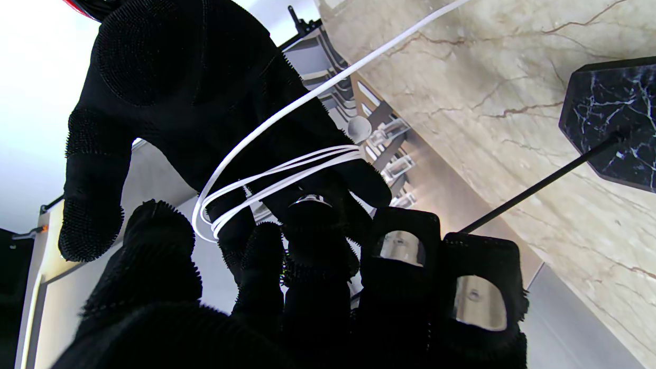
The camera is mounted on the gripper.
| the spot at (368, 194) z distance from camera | 171 mm. |
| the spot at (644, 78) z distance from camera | 158 mm. |
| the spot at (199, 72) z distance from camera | 144 mm. |
